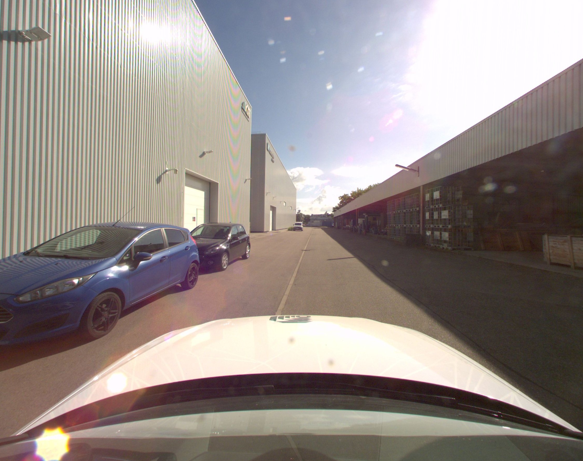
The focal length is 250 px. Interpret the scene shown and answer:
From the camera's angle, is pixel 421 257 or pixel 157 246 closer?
pixel 157 246

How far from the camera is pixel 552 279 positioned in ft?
21.6

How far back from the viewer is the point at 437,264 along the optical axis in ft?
29.4

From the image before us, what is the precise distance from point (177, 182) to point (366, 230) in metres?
30.1

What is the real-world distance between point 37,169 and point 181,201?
288 inches

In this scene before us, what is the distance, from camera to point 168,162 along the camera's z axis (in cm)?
1253

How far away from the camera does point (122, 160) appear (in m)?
9.53

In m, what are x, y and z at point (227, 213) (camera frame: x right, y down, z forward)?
(-5.42, -1.40, 21.15)

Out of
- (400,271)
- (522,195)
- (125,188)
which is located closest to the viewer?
(400,271)

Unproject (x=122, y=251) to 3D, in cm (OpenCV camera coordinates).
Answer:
(-256, 31, 380)

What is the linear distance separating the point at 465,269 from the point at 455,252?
16.4 feet

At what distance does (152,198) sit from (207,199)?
7.49m

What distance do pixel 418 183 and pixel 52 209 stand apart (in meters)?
18.5

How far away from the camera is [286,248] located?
51.4ft

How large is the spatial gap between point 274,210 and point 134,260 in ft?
145

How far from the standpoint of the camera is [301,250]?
14953 mm

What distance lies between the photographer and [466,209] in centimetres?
1372

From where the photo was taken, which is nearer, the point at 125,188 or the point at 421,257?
the point at 125,188

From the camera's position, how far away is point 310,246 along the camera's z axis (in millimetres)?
17505

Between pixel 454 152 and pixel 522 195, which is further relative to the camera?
pixel 522 195

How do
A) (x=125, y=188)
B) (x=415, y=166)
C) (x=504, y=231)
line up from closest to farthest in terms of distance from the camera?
1. (x=125, y=188)
2. (x=504, y=231)
3. (x=415, y=166)

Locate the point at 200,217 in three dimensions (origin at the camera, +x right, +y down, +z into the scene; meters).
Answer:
(-6.41, -0.93, 17.68)

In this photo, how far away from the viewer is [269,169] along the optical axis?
132ft
